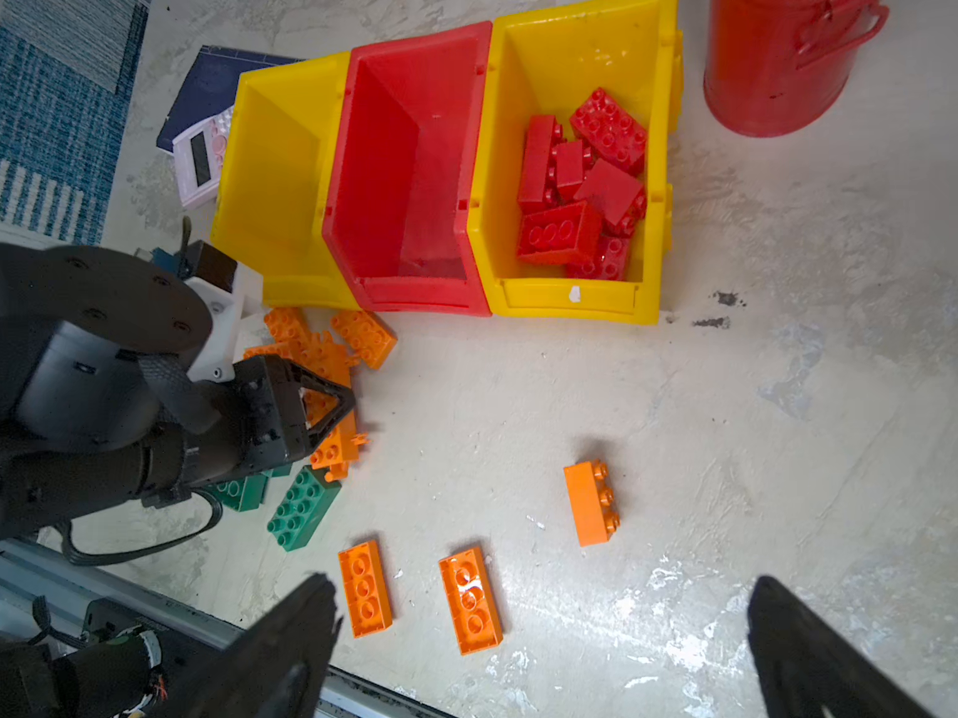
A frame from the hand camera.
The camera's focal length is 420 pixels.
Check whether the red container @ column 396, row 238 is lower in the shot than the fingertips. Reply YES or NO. NO.
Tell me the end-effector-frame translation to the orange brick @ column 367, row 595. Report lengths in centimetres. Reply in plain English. The fingertips will meet the orange brick @ column 367, row 595 after a gripper-frame move of 13.8 centimetres to the left, 21.7 centimetres down and 16.7 centimetres forward.
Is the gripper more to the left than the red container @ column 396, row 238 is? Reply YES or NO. NO
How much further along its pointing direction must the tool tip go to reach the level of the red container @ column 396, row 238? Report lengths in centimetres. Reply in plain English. In the gripper's forward direction, the gap from the tips to the red container @ column 396, row 238 measures 32.3 centimetres.
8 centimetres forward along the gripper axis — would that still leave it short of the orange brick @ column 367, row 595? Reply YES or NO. YES
